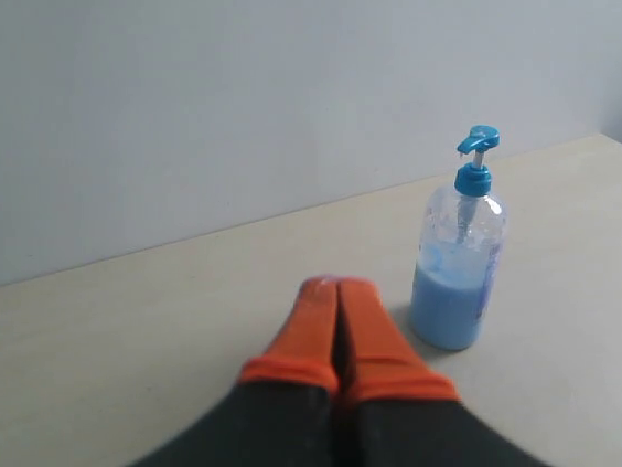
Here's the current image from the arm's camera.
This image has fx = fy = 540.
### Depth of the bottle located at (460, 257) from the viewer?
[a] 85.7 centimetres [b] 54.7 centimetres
[b] 54.7 centimetres

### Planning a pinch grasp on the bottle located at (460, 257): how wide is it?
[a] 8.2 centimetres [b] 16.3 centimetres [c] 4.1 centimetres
[a] 8.2 centimetres

